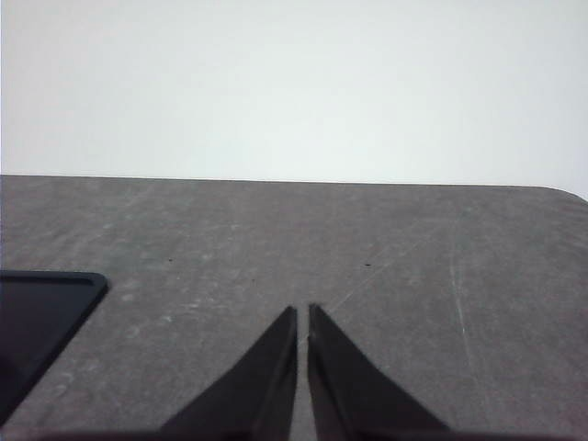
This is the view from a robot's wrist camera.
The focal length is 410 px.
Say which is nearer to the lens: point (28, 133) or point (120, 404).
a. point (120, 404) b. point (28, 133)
a.
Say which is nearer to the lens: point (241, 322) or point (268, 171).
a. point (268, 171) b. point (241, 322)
b.
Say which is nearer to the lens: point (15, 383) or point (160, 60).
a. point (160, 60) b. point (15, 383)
b.
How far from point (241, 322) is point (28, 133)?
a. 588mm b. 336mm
a.
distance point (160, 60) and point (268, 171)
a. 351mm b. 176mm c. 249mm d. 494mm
c.
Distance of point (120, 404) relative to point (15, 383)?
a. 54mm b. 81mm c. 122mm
b.
